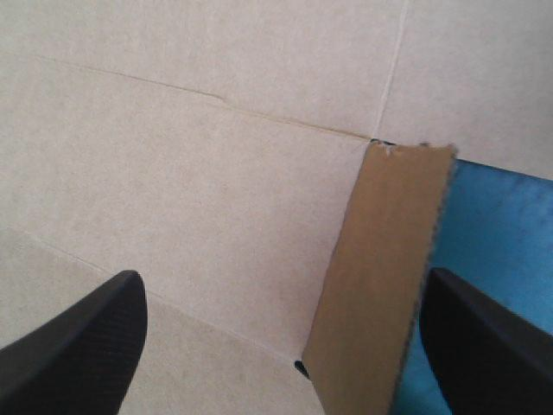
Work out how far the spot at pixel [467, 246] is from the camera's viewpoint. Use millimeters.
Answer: 178 millimeters
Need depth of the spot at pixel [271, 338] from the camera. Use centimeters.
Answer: 21.3 centimeters
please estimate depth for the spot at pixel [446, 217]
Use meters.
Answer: 0.181 meters
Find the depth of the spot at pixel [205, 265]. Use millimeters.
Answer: 230 millimeters
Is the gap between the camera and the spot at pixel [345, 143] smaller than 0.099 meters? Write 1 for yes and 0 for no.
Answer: 0
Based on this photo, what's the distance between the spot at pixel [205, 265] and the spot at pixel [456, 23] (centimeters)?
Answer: 16.6 centimeters
